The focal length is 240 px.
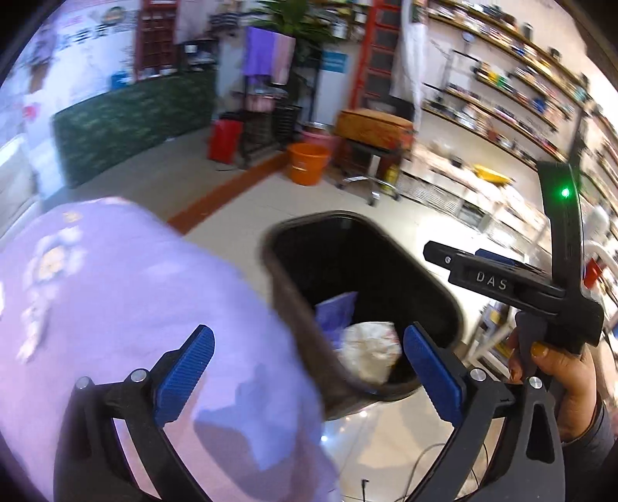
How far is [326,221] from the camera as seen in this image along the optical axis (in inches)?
15.39

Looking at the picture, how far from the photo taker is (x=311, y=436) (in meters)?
0.173

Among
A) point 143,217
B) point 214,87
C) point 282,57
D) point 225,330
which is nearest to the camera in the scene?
point 225,330

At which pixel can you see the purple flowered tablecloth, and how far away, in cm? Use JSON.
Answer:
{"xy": [115, 293], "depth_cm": 17.7}

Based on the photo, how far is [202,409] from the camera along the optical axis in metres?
0.124

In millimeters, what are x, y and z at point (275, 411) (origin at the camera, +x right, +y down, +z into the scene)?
(-26, 112, 149)

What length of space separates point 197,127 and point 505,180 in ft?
10.094

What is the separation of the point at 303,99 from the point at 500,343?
7.753 feet

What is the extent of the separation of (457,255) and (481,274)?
1.9 centimetres

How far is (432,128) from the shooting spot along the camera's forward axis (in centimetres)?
156.9

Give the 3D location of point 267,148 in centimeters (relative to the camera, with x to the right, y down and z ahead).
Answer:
(-34.4, -88.5, 172.7)

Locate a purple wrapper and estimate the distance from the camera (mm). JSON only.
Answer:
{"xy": [336, 309], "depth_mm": 463}

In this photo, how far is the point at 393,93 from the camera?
1417 millimetres

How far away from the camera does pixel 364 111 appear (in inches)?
53.14

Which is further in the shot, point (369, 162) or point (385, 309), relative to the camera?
point (369, 162)

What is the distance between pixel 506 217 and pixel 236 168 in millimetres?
2087

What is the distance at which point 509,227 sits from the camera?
143.5 cm

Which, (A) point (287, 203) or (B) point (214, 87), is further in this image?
(B) point (214, 87)

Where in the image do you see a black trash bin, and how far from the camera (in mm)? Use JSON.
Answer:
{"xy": [432, 285], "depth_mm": 313}

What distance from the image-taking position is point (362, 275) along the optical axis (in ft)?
1.440
